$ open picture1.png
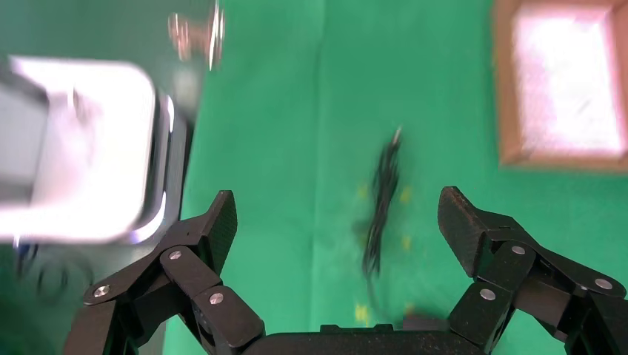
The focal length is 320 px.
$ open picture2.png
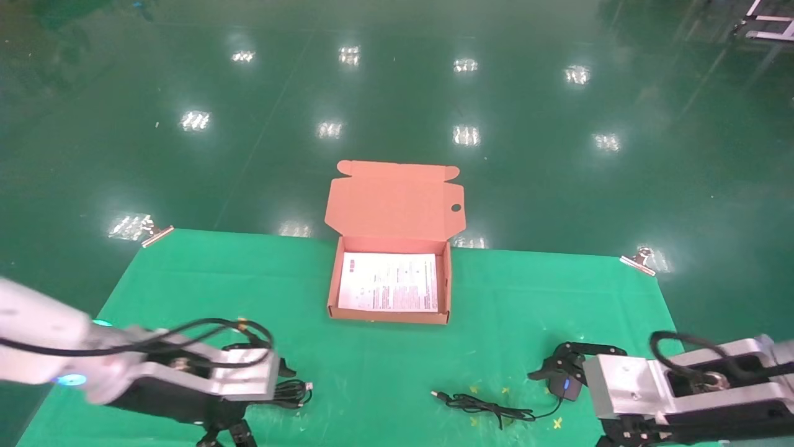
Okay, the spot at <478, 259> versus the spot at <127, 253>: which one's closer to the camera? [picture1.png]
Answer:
spot at <478, 259>
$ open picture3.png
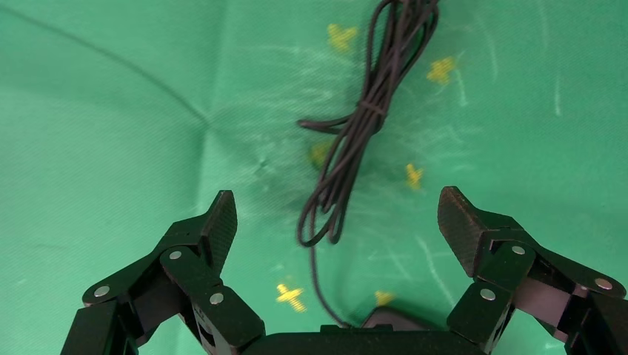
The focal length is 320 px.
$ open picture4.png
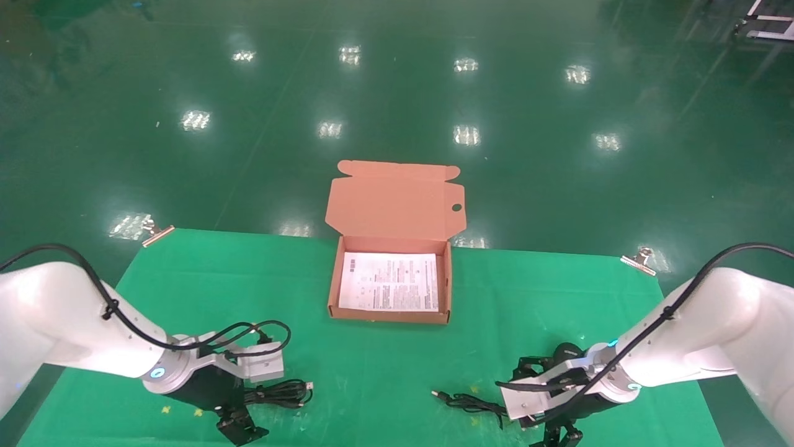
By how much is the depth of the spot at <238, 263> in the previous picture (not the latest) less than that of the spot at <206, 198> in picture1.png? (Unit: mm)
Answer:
205
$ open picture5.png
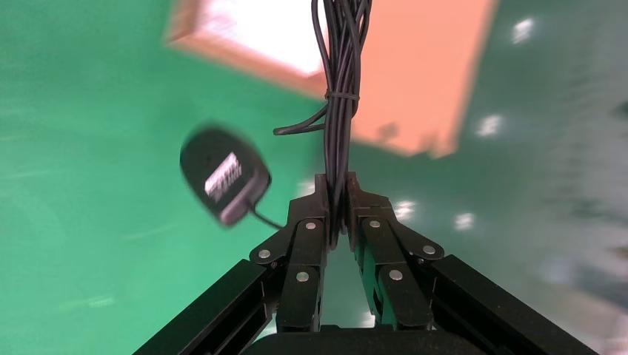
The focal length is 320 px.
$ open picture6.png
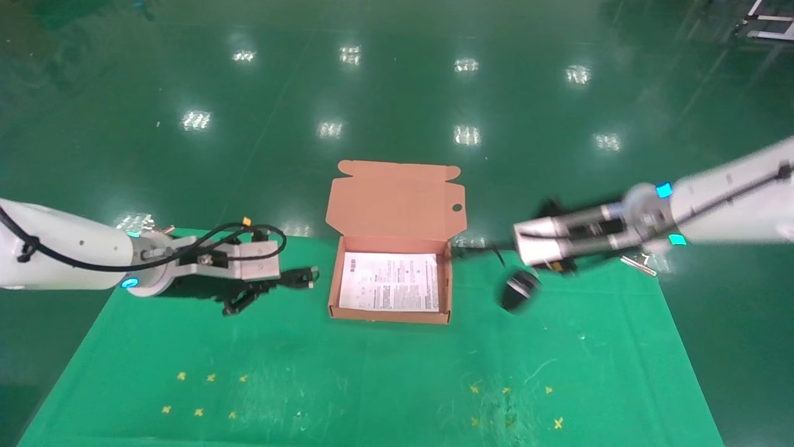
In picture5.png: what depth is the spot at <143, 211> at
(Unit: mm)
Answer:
322
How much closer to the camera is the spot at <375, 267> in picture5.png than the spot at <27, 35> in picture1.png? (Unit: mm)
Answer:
333
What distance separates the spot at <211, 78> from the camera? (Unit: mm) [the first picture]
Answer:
416
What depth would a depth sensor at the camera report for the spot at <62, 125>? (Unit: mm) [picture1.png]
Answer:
402
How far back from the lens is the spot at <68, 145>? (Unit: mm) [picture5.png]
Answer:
277
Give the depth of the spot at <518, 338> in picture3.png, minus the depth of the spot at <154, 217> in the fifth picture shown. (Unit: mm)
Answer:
-114
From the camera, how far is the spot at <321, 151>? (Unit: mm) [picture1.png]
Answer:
409
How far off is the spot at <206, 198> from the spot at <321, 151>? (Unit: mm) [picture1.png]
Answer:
152
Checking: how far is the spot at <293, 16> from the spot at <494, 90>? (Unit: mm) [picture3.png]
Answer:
114
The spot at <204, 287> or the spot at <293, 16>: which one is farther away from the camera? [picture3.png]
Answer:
spot at <293, 16>
